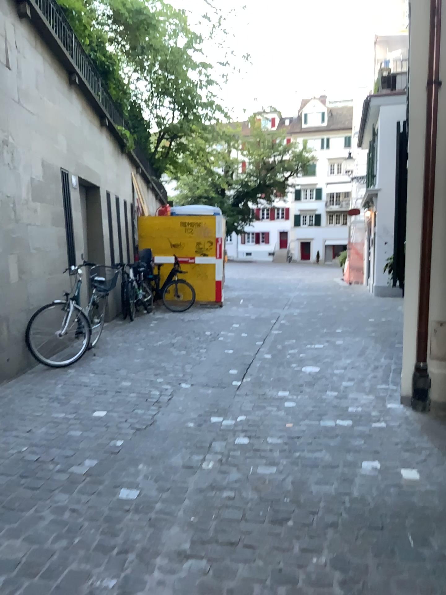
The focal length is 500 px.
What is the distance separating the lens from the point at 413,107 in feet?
12.5

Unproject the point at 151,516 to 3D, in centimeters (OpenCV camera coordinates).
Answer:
(-34, 108, 237)

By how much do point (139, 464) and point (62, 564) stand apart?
98 cm

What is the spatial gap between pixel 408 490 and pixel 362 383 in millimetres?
2054

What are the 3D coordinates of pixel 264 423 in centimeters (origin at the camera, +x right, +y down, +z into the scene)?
(32, 99, 370)

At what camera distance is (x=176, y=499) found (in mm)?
2545

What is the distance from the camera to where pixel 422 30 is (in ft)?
12.2

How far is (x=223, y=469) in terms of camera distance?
9.56ft

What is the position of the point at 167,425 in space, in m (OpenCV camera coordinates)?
(-0.40, 0.99, 3.63)

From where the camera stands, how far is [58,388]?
14.6ft

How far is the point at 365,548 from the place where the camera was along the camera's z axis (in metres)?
2.11

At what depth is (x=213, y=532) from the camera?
7.37 ft

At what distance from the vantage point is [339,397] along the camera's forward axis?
13.9 feet

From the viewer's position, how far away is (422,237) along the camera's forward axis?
12.0 ft

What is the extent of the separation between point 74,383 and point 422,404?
303 centimetres

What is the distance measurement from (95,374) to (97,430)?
159cm

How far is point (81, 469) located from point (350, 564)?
1.56 meters

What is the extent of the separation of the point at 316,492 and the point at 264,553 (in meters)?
0.60
